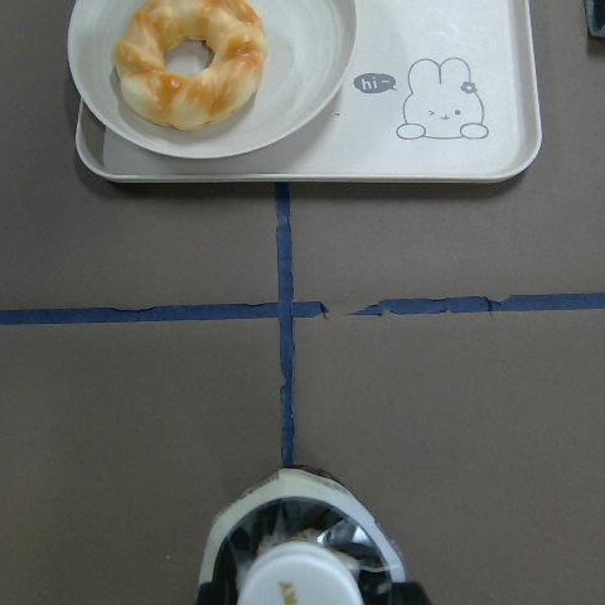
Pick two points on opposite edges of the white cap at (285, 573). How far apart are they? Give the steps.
Actual size ≈ 3.0 cm
Endpoints: (247, 573), (349, 573)
Apparent size = 349 - 247 = 102 px
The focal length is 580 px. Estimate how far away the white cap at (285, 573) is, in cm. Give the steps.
Distance = focal length * actual size / apparent size = 580 * 3.0 / 102 = 17.1 cm
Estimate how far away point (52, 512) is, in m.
0.35
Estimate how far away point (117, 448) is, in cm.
35.8
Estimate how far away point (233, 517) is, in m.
0.22
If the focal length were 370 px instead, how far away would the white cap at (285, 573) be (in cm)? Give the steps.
Distance = focal length * actual size / apparent size = 370 * 3.0 / 102 = 10.9 cm
